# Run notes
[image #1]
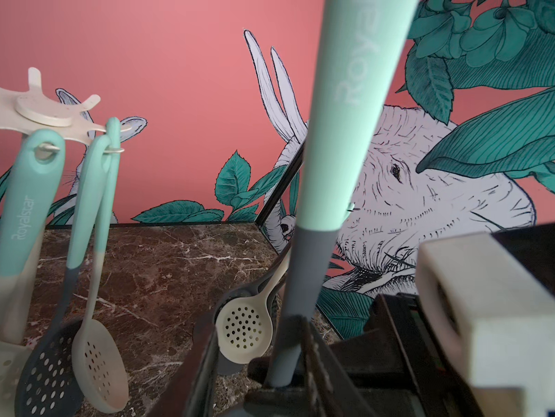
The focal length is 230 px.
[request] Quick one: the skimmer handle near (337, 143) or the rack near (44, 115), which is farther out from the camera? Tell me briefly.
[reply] the rack
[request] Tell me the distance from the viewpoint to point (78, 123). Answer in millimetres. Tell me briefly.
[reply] Approximately 139 mm.
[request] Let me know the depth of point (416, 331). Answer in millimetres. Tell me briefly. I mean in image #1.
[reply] Somewhere near 134 mm.
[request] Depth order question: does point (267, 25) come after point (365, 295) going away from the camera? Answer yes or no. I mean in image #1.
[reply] no
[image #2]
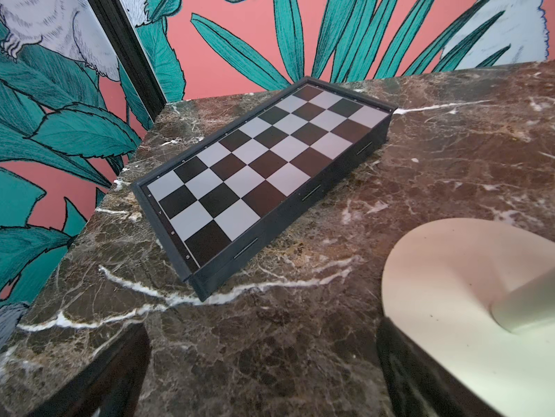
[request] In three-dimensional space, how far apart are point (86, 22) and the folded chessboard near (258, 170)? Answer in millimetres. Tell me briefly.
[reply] Close to 336 mm.
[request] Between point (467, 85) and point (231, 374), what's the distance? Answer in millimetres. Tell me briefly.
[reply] Somewhere around 403 mm.
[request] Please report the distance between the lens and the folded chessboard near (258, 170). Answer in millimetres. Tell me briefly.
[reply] It's roughly 212 mm from the lens.
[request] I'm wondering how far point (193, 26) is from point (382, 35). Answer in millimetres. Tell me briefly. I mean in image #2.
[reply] Close to 281 mm.
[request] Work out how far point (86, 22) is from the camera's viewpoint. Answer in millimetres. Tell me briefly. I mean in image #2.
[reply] Looks like 298 mm.
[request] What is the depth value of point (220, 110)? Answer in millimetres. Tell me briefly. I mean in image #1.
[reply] Looks like 634 mm.
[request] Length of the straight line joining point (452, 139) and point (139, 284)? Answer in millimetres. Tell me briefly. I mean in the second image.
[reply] Estimated: 337 mm.
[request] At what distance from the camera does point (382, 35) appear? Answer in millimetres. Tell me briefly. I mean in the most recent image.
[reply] Somewhere near 346 mm.
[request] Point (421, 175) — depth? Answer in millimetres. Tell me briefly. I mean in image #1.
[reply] Estimated at 722 mm.
